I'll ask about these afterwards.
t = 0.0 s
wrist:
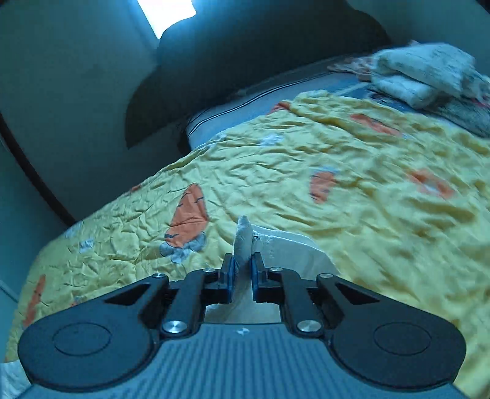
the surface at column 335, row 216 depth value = 12 inches.
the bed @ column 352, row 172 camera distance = 14 inches.
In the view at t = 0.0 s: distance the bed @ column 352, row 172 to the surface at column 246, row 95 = 36 inches.
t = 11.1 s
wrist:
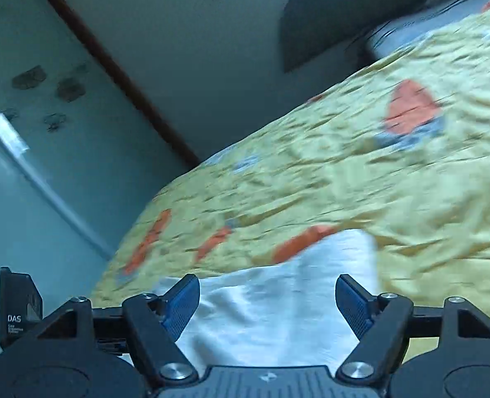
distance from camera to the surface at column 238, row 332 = 10 inches.
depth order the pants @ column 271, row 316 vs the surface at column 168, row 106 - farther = The surface at column 168, row 106.
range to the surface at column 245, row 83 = 57 inches.
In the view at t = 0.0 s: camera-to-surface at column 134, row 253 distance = 16 inches.
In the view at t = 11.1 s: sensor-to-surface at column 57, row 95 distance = 47 inches.
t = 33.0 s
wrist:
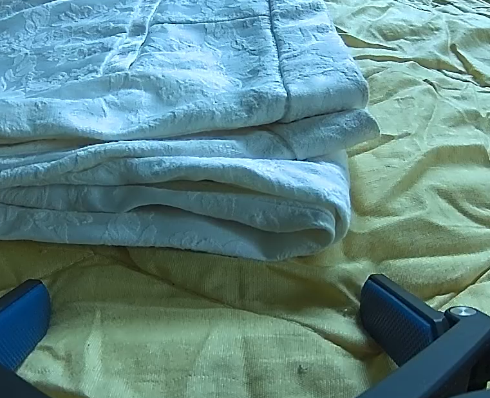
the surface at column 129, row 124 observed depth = 7 inches.
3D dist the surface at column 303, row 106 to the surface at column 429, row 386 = 5 inches.
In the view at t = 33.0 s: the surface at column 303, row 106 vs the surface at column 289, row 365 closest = The surface at column 289, row 365.
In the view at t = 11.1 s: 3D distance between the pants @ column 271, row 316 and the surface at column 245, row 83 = 53 inches.
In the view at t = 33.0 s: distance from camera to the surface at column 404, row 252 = 6 inches.
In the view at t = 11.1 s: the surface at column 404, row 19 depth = 36 inches.
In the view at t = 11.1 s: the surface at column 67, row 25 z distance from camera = 54 inches.
